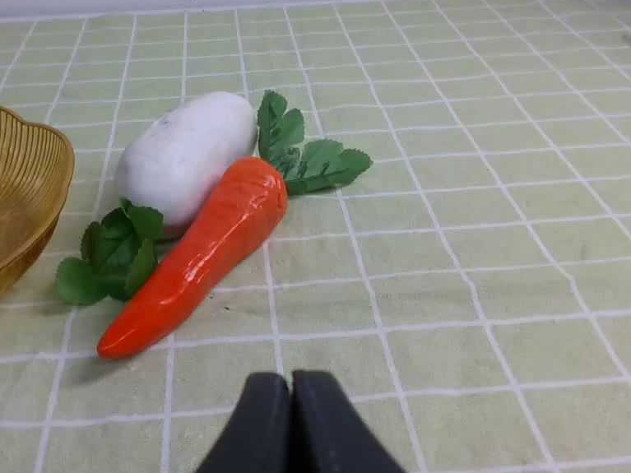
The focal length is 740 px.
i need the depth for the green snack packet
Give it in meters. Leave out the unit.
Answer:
No green snack packet in view.
distance from camera to the carrot? Give it in meters. Leave out the unit.
Answer:
0.363
Which of the radish and the spot at 385,50 is at the greater distance from the camera?
Answer:
spot at 385,50
